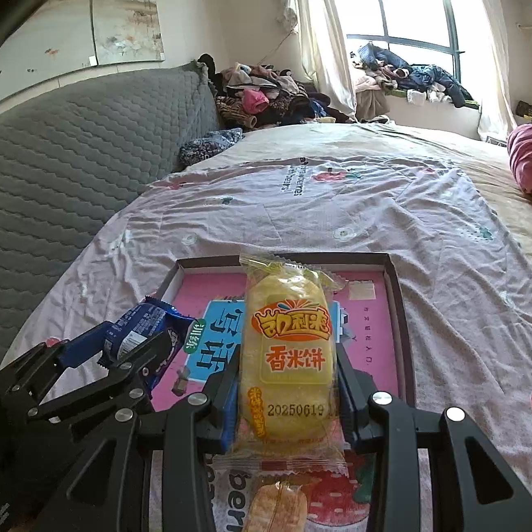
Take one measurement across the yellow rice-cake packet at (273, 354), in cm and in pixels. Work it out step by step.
Physical size ≈ 3.8 cm
Edges: (240, 353), (335, 356)
Apparent size = √((335 - 240)² + (356 - 353)²) = 95 px
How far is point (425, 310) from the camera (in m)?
0.261
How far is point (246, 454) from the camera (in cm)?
8.1
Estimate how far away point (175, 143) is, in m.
0.927
